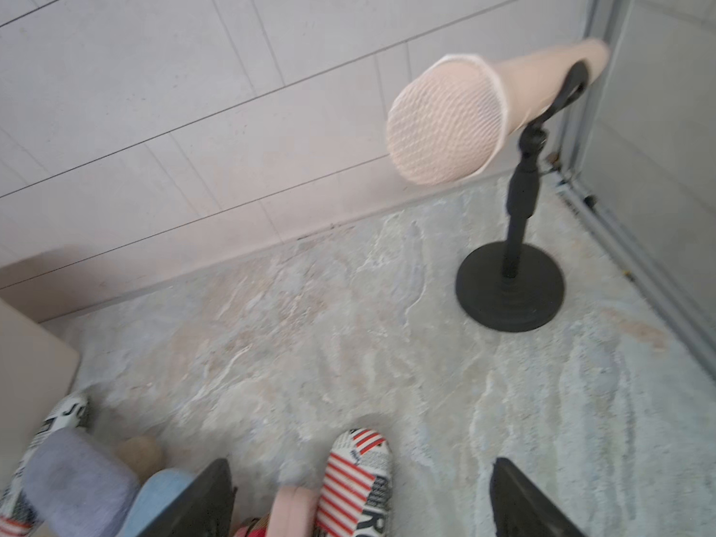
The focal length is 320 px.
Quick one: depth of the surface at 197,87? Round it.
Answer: 0.39 m.
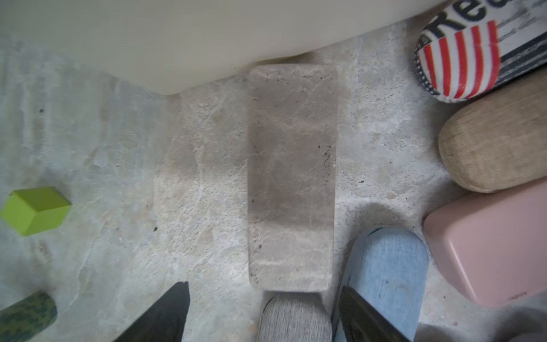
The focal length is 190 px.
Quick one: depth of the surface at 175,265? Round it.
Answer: 0.19 m.
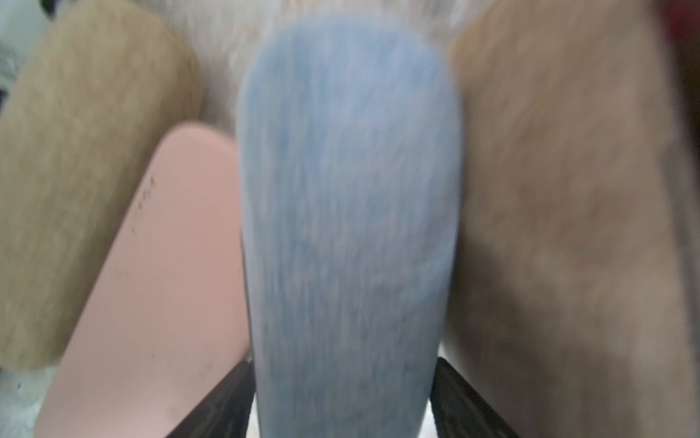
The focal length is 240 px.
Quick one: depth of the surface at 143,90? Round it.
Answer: 0.08 m.
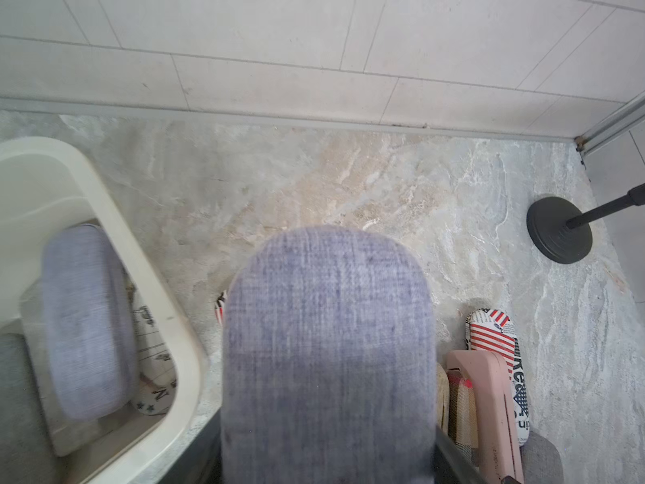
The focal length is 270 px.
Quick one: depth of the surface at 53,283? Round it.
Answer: 0.23 m.
